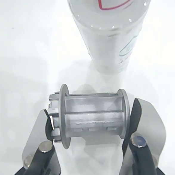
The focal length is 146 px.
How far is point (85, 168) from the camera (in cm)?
16.8
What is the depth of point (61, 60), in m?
0.167
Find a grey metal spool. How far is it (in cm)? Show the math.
Position in the image: (93, 117)
Edges: (51, 118), (129, 104)
Size in the image = √((129 - 51)² + (118 - 104)²) = 79 px
Actual size ≈ 5.9 cm
Distance from the camera = focal length · actual size / size in the image = 146 · 5.9 / 79 = 10.9 cm
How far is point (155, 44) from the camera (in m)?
0.153
